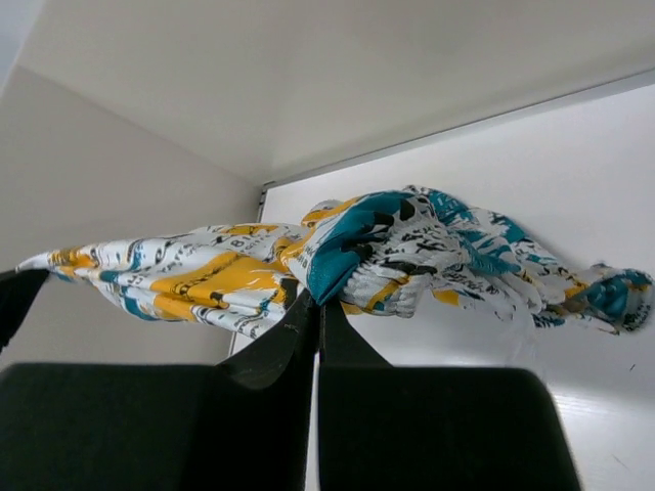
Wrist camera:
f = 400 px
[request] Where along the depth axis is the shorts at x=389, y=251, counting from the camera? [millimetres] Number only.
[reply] 140
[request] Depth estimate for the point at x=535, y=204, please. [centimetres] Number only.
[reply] 55.7
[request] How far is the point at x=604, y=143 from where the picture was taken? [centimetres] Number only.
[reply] 52.1
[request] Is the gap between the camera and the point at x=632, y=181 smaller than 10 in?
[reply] no
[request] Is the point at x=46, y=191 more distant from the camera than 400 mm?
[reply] yes
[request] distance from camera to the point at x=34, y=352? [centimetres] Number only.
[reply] 70.3
